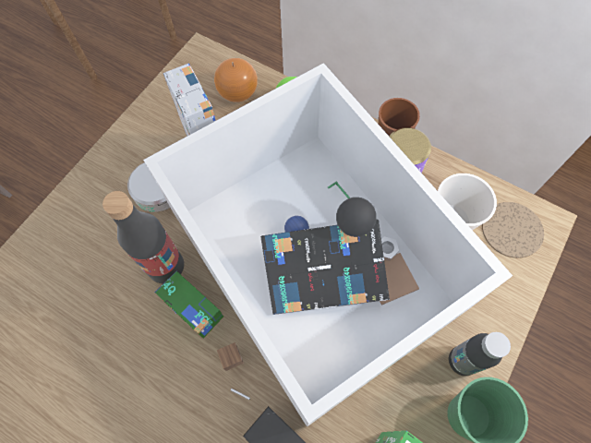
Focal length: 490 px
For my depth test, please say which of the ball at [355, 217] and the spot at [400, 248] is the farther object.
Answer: spot at [400, 248]
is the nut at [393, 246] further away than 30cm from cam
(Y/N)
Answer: Y
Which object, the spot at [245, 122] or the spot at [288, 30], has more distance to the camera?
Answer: spot at [288, 30]
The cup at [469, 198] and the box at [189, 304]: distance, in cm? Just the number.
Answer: 46.9
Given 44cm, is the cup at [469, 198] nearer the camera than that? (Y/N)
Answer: N
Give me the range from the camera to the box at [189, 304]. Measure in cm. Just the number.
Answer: 71.3
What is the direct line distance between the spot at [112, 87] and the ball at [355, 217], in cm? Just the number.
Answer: 168.5
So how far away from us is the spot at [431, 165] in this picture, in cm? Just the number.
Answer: 85.4
